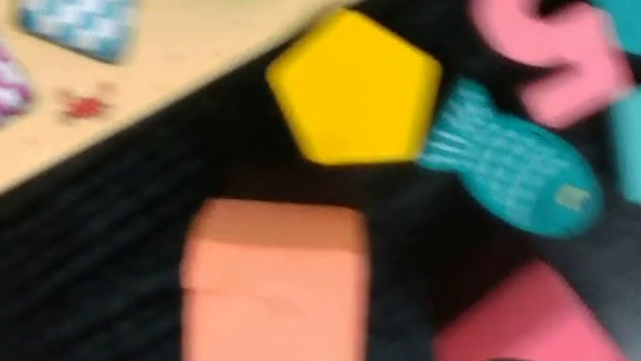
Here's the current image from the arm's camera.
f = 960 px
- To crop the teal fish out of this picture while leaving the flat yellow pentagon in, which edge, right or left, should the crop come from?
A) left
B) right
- B
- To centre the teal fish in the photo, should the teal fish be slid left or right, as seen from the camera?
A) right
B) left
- B
